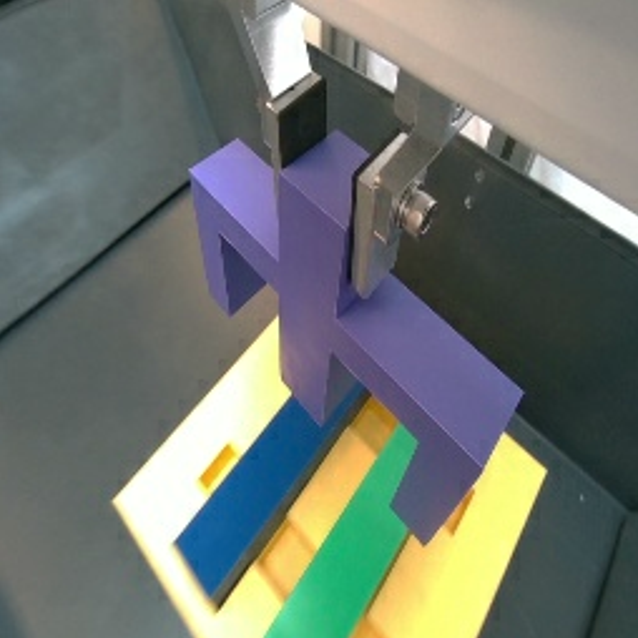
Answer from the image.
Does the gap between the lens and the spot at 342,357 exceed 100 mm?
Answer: Yes.
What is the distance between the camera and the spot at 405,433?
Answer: About 283 mm.
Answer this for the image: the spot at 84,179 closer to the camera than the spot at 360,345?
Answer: No.
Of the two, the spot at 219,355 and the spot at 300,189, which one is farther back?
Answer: The spot at 219,355.
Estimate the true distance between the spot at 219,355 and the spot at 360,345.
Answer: About 283 mm.
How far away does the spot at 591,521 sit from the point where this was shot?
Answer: About 337 mm.
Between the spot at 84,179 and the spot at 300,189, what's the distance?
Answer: About 422 mm.
